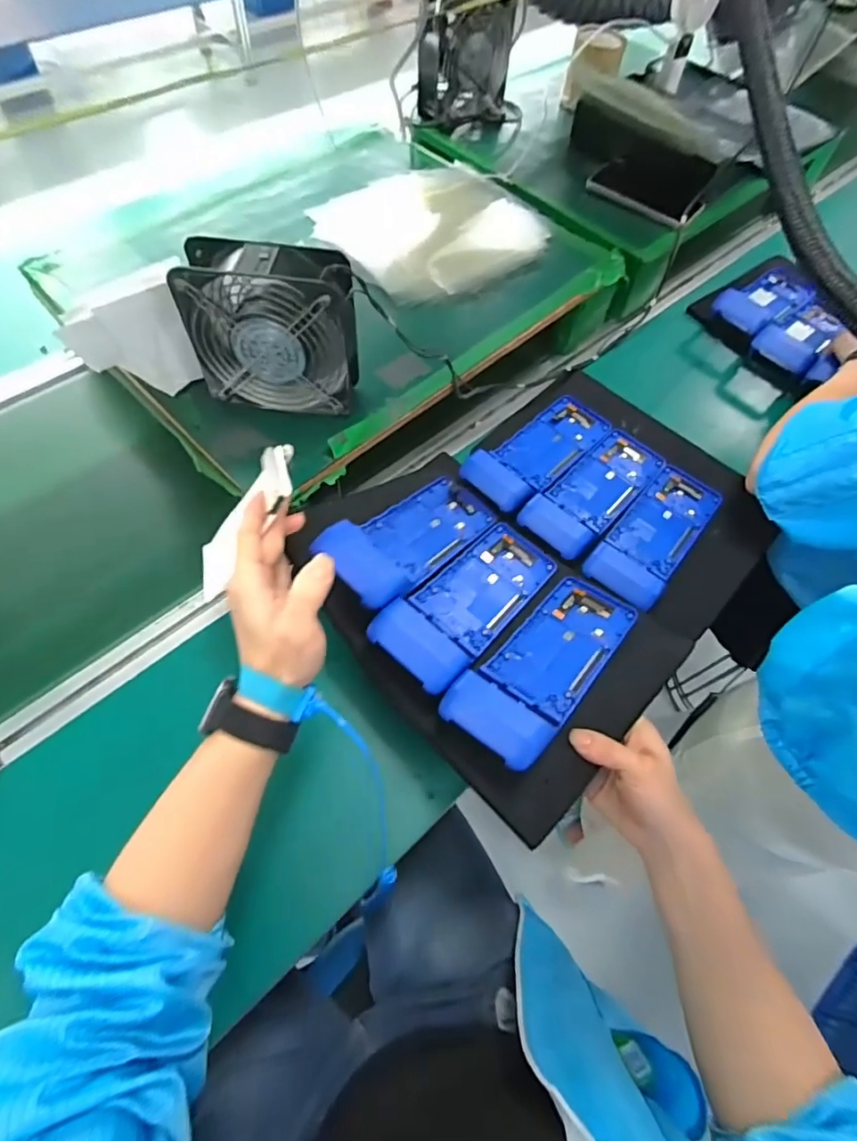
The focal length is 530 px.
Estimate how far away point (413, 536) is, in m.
0.497
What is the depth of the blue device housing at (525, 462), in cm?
67.6
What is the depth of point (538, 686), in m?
0.447
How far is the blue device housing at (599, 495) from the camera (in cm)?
63.0
